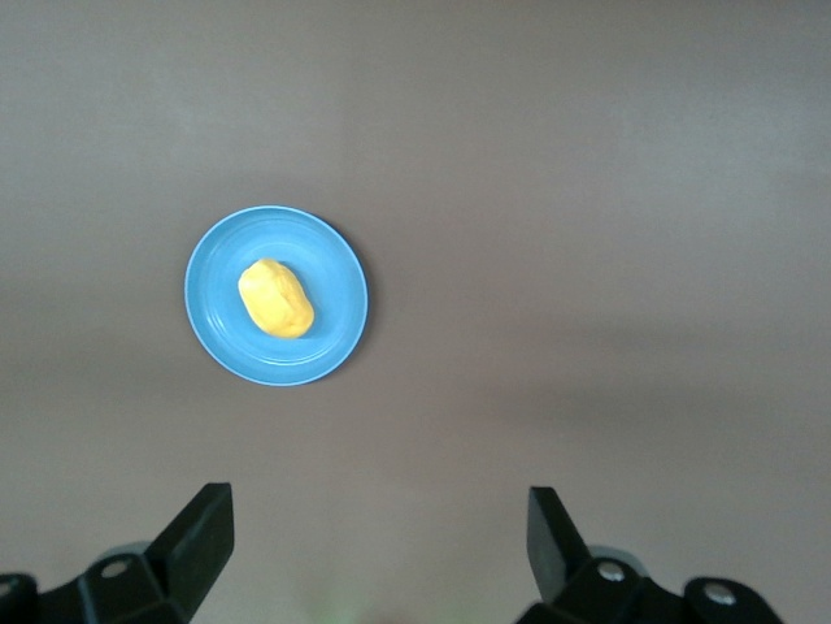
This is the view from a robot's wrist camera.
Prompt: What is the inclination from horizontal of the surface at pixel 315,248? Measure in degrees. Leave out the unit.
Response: 8

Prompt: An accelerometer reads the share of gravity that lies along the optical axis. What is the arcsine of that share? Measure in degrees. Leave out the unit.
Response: 79

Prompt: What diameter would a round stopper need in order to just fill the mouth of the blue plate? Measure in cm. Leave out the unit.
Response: 18.7

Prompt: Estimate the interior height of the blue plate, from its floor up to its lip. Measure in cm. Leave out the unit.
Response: 1.7

